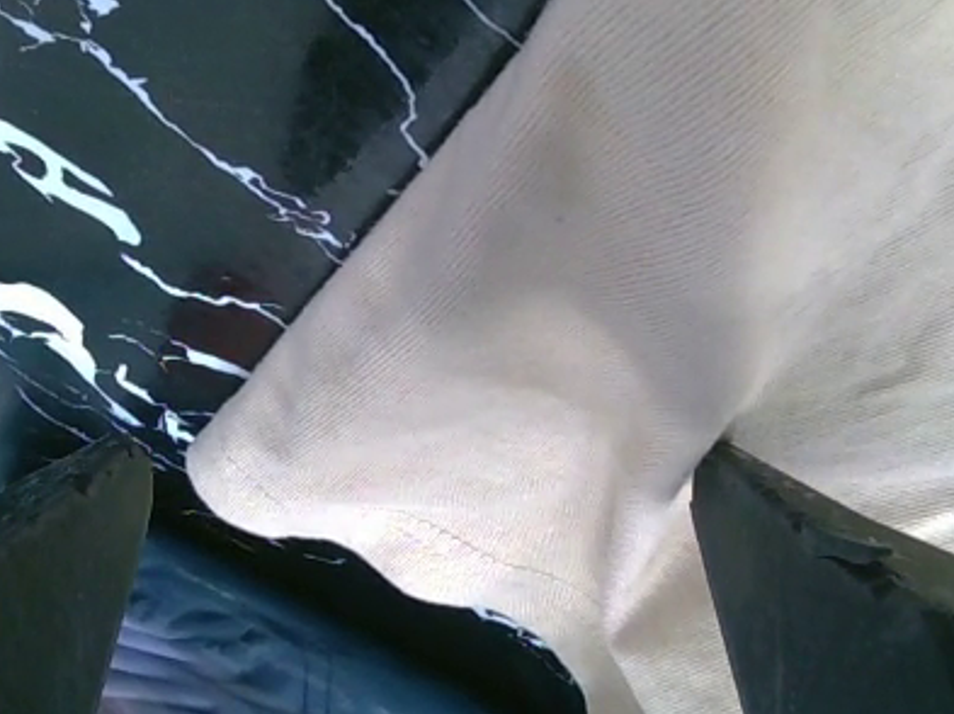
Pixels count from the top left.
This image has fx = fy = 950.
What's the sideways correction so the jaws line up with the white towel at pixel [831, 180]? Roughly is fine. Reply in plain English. The side-to-side move that centers the gripper on the white towel at pixel [831, 180] is 2 in to the right.
